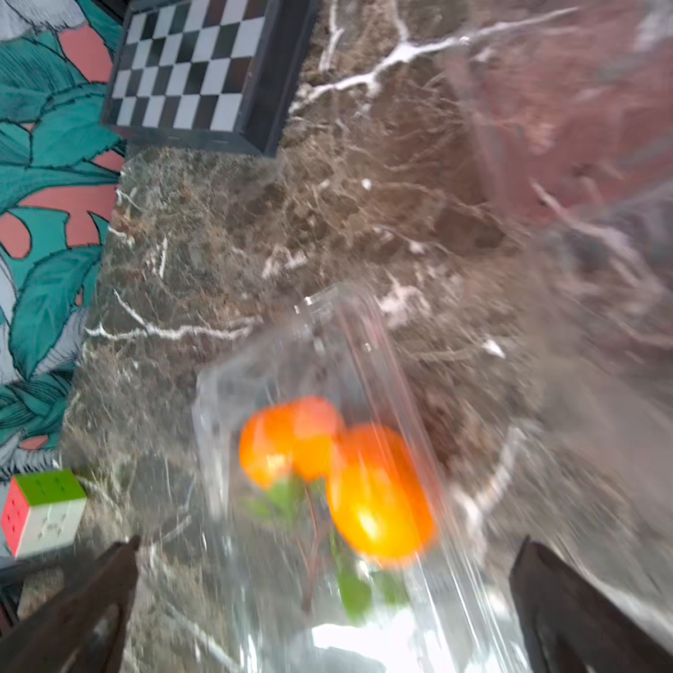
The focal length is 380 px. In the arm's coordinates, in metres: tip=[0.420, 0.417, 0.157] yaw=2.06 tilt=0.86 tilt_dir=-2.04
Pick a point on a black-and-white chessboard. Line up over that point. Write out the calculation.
Black-and-white chessboard: pixel (211, 57)
Spot straight below the gripper: (466, 492)
Gap right in the image ≈ -0.173 m
Gap up in the image ≈ 0.316 m
Image right, in the arm's axes = (cos(yaw), sin(yaw)) = (cos(2.06), sin(2.06)) = (-0.470, 0.883)
Image up, in the arm's axes = (-sin(yaw), cos(yaw)) = (-0.883, -0.470)
Move = gap right × image right + gap up × image up = -0.173 × (-0.470, 0.883) + 0.316 × (-0.883, -0.470) = (-0.198, -0.301) m
Goal = tip + move = (0.420, 0.417) + (-0.198, -0.301) = (0.222, 0.116) m
Length of the move = √((-0.198)² + (-0.301)²) = 0.360 m
Lined up already (within 0.02 m)? 0.360 ≥ 0.02, so no
